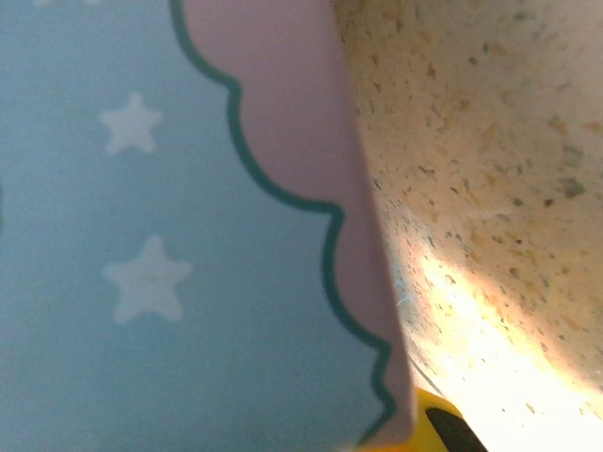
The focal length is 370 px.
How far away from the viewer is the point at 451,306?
0.366 ft

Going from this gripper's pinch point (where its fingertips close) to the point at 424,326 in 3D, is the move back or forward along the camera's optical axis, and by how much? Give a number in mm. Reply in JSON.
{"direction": "forward", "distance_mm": 66}

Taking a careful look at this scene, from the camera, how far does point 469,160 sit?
63 mm

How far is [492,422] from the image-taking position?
13.2cm

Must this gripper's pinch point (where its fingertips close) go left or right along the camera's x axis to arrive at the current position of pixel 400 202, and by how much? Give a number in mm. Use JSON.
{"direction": "right", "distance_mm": 28}

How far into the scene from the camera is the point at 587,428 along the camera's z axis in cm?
7.1

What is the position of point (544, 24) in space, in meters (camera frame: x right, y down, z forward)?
(0.025, -0.021, 0.038)

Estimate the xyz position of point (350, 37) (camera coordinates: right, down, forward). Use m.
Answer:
(0.011, -0.044, 0.084)

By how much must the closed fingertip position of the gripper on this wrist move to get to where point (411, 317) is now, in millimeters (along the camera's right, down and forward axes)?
(51, 8, 84)

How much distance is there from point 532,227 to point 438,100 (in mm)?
26

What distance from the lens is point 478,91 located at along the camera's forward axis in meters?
0.053

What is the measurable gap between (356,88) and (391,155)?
20 mm

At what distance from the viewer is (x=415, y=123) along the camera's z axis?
0.076m

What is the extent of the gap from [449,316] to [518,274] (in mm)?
56

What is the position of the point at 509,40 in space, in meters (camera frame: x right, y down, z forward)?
(0.024, -0.022, 0.043)

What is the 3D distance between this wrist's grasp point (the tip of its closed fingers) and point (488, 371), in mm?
56

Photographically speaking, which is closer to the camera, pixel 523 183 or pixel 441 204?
pixel 523 183

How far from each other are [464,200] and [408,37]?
0.032 metres

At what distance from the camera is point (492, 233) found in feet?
0.223

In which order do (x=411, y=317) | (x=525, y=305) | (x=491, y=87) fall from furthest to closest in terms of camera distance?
(x=411, y=317), (x=525, y=305), (x=491, y=87)

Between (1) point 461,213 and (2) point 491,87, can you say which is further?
(1) point 461,213

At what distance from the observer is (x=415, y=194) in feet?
0.312

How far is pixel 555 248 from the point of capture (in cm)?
5.3

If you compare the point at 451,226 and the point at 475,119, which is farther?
the point at 451,226

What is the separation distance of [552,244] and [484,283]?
0.030 m

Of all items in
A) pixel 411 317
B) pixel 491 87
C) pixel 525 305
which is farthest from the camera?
pixel 411 317

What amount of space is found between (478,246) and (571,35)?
47mm
